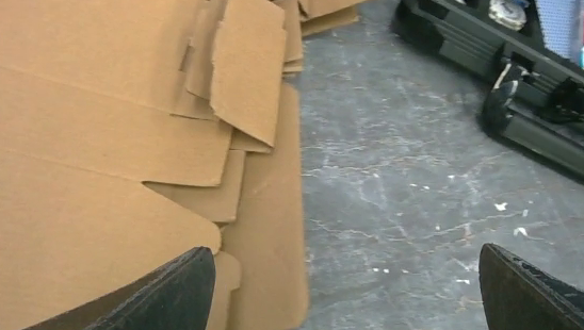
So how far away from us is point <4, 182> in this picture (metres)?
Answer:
Approximately 0.239 m.
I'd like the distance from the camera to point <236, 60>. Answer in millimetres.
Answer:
I'd estimate 271 mm.
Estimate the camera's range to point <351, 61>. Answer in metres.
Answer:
Depth: 0.385 m.
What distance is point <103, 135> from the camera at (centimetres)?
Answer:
Looks like 26.5 cm.
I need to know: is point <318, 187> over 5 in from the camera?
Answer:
Yes.
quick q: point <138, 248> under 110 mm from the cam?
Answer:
No.
